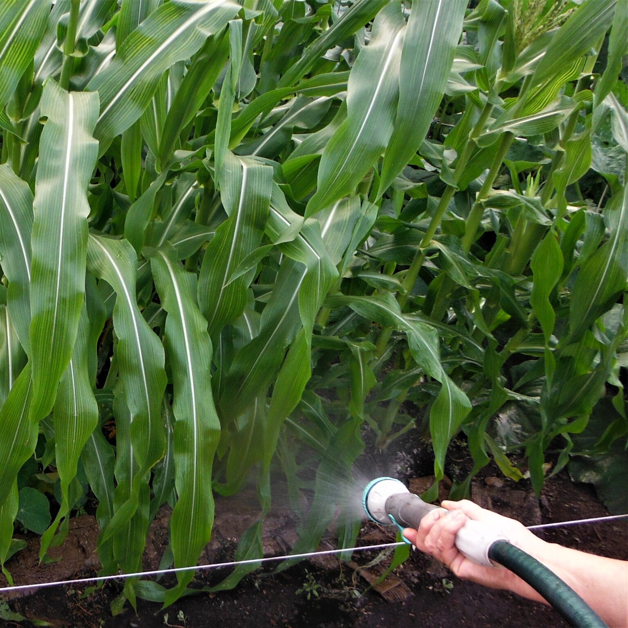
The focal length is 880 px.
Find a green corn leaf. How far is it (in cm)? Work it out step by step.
Position in the image: (188, 412)
Edge pixels: (171, 249), (178, 595)
Size in the image = sqrt((178 - 171)**2 + (595 - 249)**2) = 346 px
Real size ~ 49.5 cm
Depth = focal length * real size / size in the image = 880 * 49.5 / 346 = 125.9 cm
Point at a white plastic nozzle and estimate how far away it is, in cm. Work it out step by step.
Position in the image: (380, 497)
Edge pixels: (371, 517), (391, 477)
Size in the image = sqrt((391 - 371)**2 + (517 - 477)**2) = 45 px
Real size ~ 6.1 cm
Depth = focal length * real size / size in the image = 880 * 6.1 / 45 = 119.3 cm
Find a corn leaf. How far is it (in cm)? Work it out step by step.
Position in the image: (60, 237)
Edge pixels: (40, 418), (70, 94)
Size in the image = sqrt((70 - 40)**2 + (418 - 94)**2) = 325 px
Real size ~ 41.6 cm
Depth = focal length * real size / size in the image = 880 * 41.6 / 325 = 112.6 cm
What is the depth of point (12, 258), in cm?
120.7
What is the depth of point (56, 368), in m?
1.12
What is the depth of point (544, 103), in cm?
164.5
